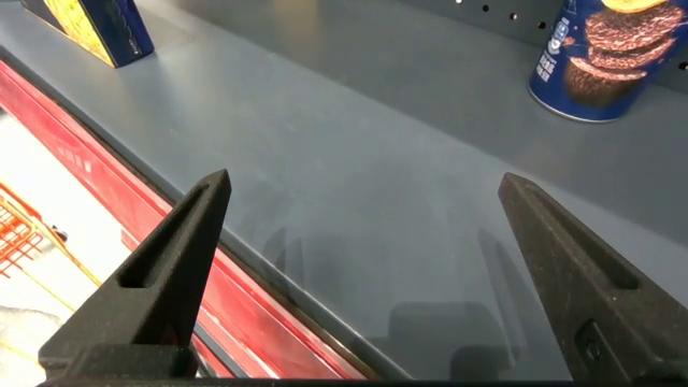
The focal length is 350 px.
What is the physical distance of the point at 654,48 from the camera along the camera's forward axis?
20.2 cm

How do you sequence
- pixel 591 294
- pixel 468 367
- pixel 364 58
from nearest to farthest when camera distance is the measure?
pixel 591 294 < pixel 468 367 < pixel 364 58

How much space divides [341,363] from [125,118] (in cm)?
21.7

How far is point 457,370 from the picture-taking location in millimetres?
138

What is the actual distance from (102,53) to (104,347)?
1.004ft

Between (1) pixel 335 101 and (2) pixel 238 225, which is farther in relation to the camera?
(1) pixel 335 101

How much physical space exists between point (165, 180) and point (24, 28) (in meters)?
0.272

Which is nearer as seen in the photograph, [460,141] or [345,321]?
[345,321]

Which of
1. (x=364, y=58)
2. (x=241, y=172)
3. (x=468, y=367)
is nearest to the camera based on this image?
(x=468, y=367)

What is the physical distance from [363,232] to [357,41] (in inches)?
8.21

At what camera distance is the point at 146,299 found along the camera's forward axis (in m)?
0.071

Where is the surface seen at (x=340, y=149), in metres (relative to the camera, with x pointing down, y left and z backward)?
(-0.027, 0.002, -0.222)

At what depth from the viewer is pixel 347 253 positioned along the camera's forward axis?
17.3 cm

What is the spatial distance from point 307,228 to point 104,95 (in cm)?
20.0

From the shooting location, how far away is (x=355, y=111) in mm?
248

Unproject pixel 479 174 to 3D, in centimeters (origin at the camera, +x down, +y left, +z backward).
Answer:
(-1.1, -8.2, -20.9)

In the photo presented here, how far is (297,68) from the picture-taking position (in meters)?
0.285

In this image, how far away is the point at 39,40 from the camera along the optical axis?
0.313 m

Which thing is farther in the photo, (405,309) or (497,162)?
(497,162)

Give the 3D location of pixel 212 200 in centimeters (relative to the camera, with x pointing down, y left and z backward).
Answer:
(0.2, 3.9, -10.6)

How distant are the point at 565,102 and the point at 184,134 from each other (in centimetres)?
26.4

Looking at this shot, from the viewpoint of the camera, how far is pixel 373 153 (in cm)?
22.0

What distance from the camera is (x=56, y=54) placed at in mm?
298
